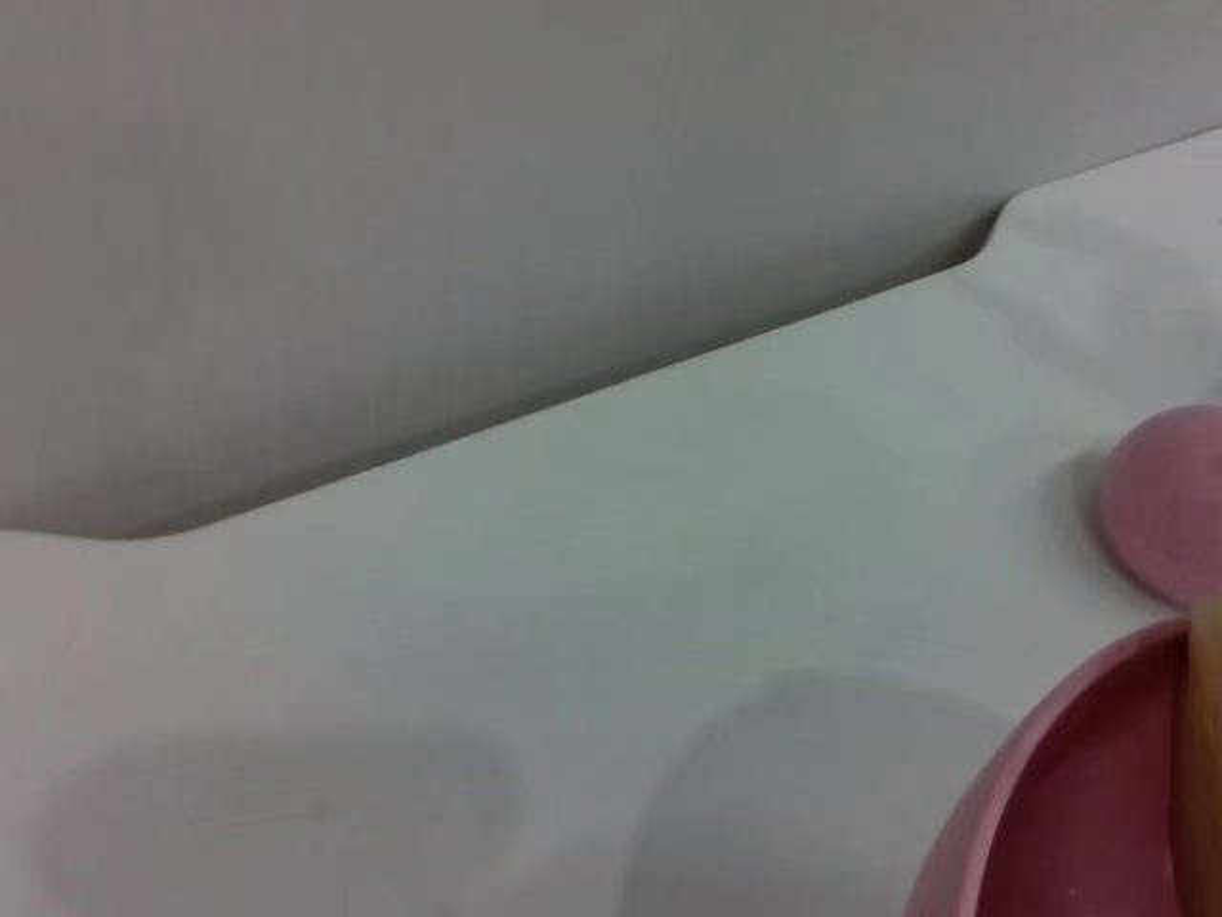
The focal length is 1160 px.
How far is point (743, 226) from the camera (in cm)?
39.1
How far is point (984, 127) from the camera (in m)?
0.426
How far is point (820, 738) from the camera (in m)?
0.308
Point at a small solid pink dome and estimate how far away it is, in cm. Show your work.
Position in the image: (1159, 491)
Endpoints: (1159, 415), (1159, 593)
Size in pixels = 593 - 415 = 178 px
Physical size ≈ 5.5 cm
Depth = focal length × physical size / size in pixels = 1160 × 5.5 / 178 = 35.8 cm
